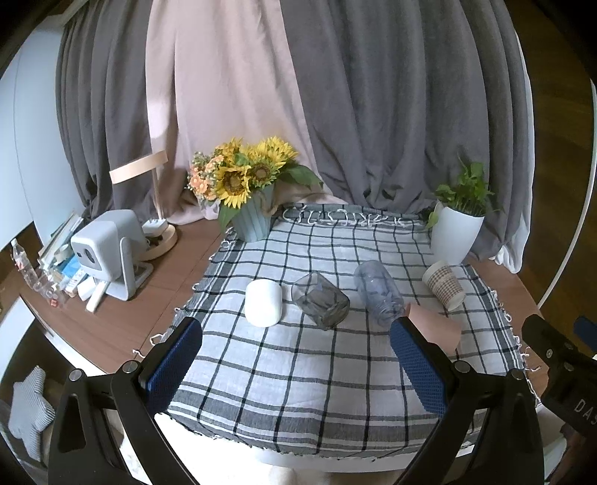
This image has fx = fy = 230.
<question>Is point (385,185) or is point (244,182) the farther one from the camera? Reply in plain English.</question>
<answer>My answer is point (385,185).</answer>
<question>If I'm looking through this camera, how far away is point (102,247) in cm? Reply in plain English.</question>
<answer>Point (102,247) sits about 34.9 cm away.</answer>
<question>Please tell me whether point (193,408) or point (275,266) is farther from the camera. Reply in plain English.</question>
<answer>Point (275,266) lies farther out.</answer>
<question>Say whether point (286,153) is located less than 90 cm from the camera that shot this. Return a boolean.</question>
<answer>true</answer>
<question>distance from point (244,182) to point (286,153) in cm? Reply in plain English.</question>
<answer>It's about 15.2 cm.</answer>
